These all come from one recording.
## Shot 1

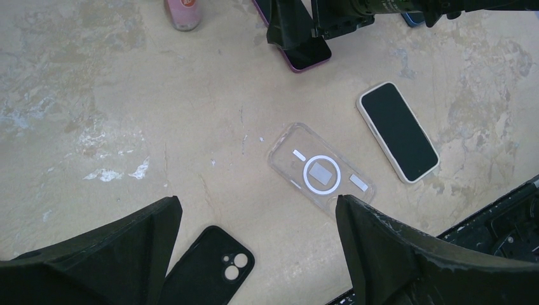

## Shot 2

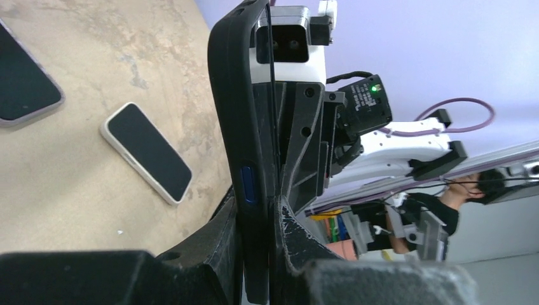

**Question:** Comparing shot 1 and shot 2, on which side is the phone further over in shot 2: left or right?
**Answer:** left

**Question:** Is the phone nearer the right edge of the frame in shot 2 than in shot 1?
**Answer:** no

